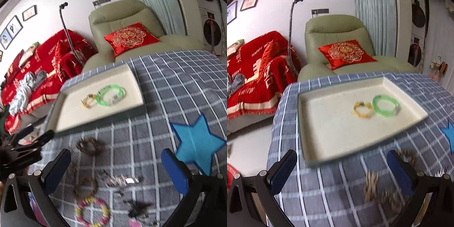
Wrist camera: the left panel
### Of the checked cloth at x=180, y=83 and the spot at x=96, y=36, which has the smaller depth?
the checked cloth at x=180, y=83

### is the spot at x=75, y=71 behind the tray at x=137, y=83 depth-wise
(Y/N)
Y

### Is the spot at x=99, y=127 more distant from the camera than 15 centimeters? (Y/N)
Y

